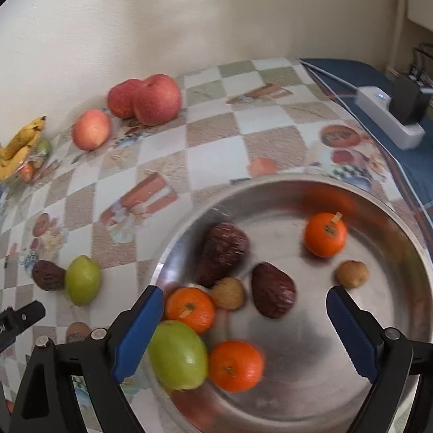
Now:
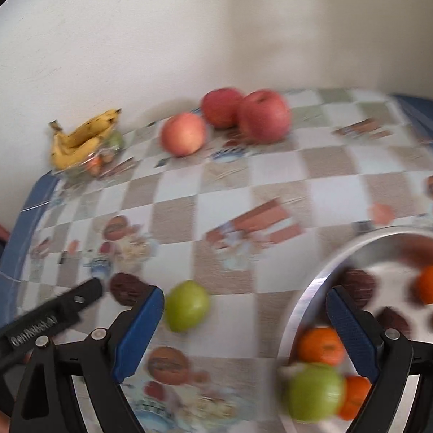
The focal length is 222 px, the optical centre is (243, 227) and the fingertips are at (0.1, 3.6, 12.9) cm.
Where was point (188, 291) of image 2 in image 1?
[78, 265]
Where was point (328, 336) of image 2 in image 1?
[189, 294]
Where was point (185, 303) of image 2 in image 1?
[76, 276]
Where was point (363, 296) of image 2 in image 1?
[229, 252]
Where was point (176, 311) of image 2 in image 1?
[71, 285]
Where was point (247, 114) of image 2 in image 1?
[138, 100]
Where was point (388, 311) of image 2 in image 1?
[262, 267]
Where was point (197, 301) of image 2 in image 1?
[86, 273]
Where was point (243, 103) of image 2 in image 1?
[136, 90]
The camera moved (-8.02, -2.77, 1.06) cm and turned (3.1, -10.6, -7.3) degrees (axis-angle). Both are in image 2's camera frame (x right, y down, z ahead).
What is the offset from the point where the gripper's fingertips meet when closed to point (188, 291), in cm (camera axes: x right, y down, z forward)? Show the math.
Same point in image 1: (78, 265)
Lens distortion: too large to triangulate
Depth ≈ 17.8 cm
Right of the camera ≈ -4.6 cm
Down from the camera ≈ 5.4 cm
Offset = (right, down, depth) − fingertips = (-4.6, 5.4, 17.8) − (0.1, 3.6, 12.9) = (-4.7, 1.8, 4.9) cm
Between the fingers? no
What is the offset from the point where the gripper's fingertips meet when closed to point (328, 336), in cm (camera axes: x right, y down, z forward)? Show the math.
Same point in image 1: (189, 294)
Lens distortion: too large to triangulate
Depth ≈ 14.1 cm
Right of the camera ≈ 6.3 cm
Down from the camera ≈ 8.0 cm
Offset = (right, down, depth) − fingertips = (6.3, 8.0, 14.1) − (0.1, 3.6, 12.9) = (6.2, 4.4, 1.2) cm
Between the fingers? no
